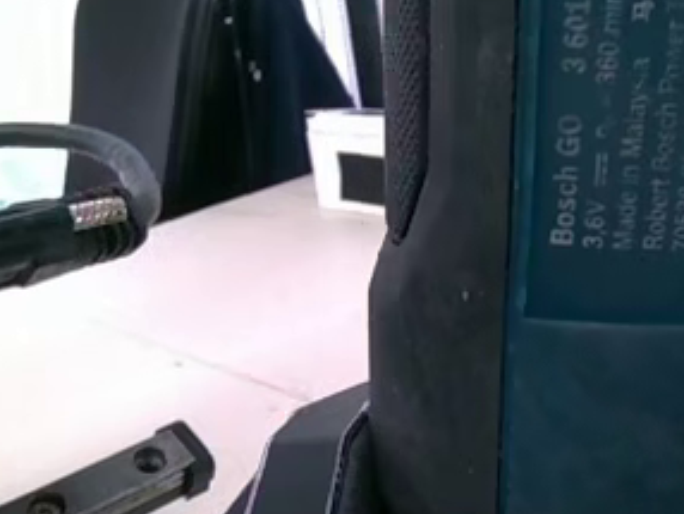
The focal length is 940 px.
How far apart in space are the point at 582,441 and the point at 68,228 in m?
0.076

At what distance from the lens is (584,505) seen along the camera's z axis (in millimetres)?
66

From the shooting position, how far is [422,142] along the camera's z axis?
0.068 m

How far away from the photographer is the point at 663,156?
0.200 ft

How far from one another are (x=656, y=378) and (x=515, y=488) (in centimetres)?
1.3

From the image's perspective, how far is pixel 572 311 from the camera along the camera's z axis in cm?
6.4

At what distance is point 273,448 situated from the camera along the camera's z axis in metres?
0.076

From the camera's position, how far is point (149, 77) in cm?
92.4

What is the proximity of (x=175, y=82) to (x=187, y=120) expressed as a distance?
3.4cm

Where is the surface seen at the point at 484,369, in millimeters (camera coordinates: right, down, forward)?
(10, 8, 66)

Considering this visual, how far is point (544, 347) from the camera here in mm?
64

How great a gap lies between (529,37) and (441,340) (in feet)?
0.071

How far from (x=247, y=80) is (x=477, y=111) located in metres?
0.888

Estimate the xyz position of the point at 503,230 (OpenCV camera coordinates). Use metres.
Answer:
(0.011, -0.002, 0.064)

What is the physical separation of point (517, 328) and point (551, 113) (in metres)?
0.015

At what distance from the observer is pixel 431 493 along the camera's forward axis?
0.233ft

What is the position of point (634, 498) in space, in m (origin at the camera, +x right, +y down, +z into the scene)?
(0.021, 0.017, 0.065)

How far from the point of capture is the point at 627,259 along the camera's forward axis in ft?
0.205
